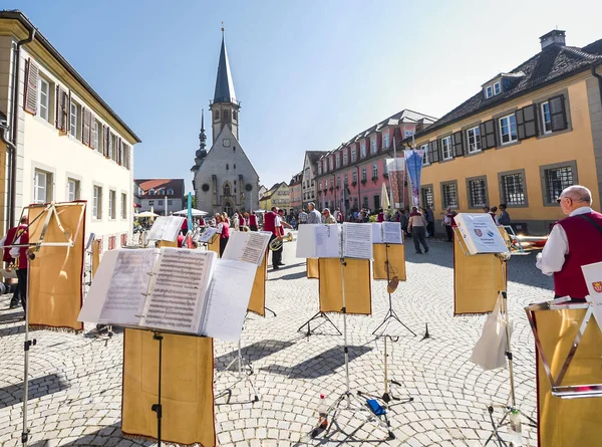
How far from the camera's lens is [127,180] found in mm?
18766

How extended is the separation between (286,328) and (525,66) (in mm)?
23092

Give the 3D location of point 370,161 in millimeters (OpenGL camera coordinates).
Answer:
(8264, 7373, -36906)

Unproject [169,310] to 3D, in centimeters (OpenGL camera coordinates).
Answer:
(-87, -58, -206)

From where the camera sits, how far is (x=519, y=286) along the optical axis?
7617 millimetres

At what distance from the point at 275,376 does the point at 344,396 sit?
92 centimetres

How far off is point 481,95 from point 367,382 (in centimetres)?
2323

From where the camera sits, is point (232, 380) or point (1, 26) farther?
point (1, 26)

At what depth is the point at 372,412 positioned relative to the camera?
2842 millimetres

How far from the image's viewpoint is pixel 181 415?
91.4 inches

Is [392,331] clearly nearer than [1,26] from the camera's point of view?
Yes

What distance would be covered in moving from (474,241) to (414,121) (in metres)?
32.1

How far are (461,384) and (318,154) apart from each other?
57211 mm

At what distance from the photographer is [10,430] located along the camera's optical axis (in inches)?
110

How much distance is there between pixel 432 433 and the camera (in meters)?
2.68

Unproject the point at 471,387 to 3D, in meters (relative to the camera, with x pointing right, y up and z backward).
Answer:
(1.85, -1.78, -3.38)

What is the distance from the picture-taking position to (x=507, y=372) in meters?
3.68

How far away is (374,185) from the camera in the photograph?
36.4m

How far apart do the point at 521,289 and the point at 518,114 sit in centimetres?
1341

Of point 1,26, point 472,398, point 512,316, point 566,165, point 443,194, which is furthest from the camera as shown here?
point 443,194

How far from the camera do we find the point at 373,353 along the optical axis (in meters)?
4.32

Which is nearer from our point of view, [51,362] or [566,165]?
[51,362]

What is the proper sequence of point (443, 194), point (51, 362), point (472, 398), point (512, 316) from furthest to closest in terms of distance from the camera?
point (443, 194), point (512, 316), point (51, 362), point (472, 398)
